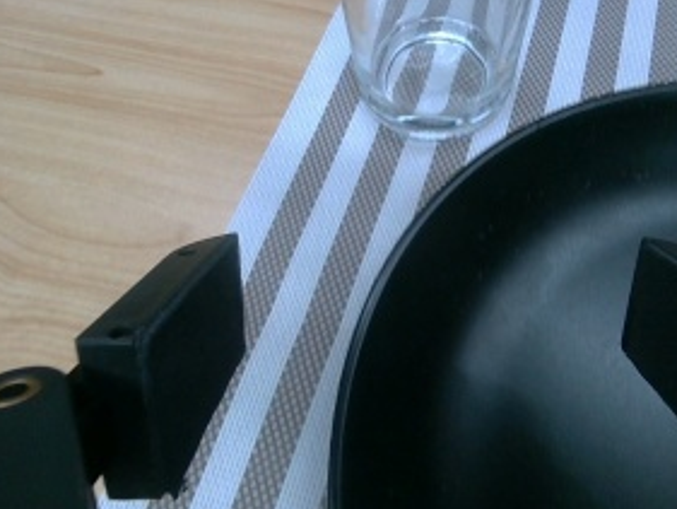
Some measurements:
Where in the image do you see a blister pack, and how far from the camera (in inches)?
I don't see the blister pack anywhere in the frame.
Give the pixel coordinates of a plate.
[598, 353]
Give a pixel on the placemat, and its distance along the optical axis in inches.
[295, 317], 6 inches
